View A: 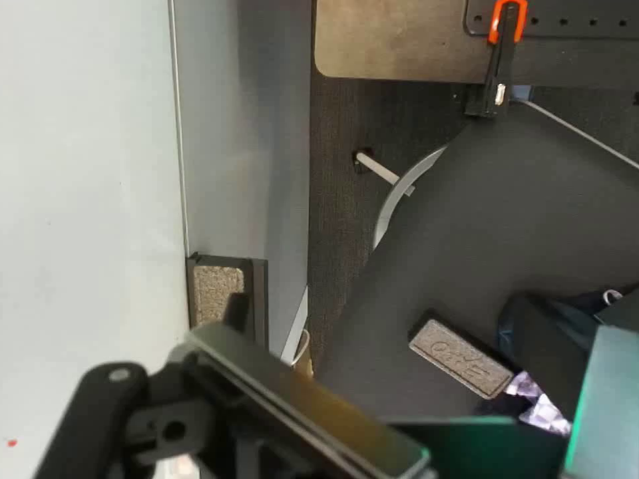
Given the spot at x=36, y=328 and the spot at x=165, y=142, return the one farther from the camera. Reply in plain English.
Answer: For the spot at x=36, y=328 versus the spot at x=165, y=142, the deeper object is the spot at x=165, y=142.
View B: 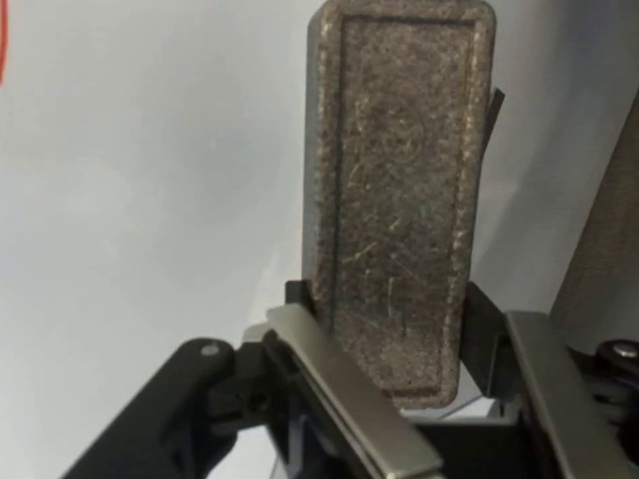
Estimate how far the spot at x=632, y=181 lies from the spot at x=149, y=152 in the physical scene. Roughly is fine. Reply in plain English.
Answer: The distance separating the spot at x=149, y=152 and the spot at x=632, y=181 is roughly 113 centimeters.
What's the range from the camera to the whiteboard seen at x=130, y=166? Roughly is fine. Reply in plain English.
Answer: The depth of the whiteboard seen at x=130, y=166 is 28 centimeters.
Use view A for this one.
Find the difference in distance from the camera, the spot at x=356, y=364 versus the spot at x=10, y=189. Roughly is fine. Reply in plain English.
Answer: Behind the spot at x=10, y=189, at a greater camera distance, sits the spot at x=356, y=364, by 39 centimeters.
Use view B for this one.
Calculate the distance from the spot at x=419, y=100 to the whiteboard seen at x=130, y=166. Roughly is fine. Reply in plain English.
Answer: The distance from the spot at x=419, y=100 to the whiteboard seen at x=130, y=166 is 20 centimeters.
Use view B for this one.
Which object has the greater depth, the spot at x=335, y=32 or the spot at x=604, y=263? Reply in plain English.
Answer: Between the spot at x=335, y=32 and the spot at x=604, y=263, the more distant from the lens is the spot at x=604, y=263.
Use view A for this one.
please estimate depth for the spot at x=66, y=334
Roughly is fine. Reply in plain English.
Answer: The spot at x=66, y=334 sits 33 centimeters from the camera.
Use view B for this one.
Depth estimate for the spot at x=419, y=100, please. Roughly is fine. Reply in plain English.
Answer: The range from the camera to the spot at x=419, y=100 is 13 centimeters.
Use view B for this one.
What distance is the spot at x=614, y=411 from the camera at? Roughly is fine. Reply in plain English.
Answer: The scene depth at the spot at x=614, y=411 is 11 centimeters.
